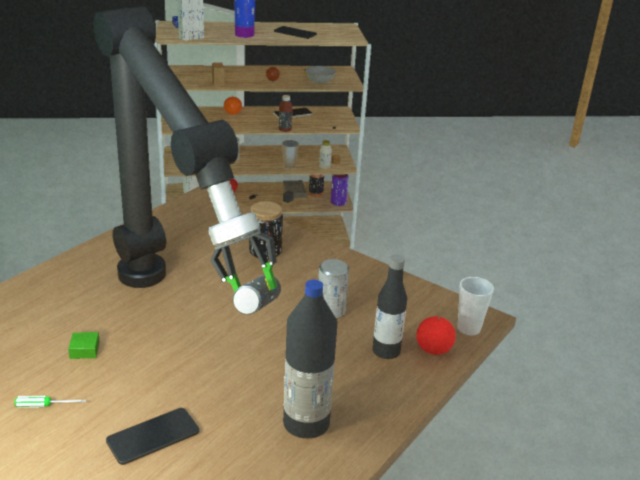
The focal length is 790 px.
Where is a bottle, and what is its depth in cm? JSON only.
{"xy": [309, 364], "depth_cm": 135.2}
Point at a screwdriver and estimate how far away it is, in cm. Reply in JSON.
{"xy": [37, 401], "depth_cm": 146.5}
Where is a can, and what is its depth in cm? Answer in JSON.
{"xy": [335, 285], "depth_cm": 170.9}
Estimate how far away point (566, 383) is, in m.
2.775
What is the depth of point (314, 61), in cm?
460.2
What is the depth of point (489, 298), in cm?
168.6
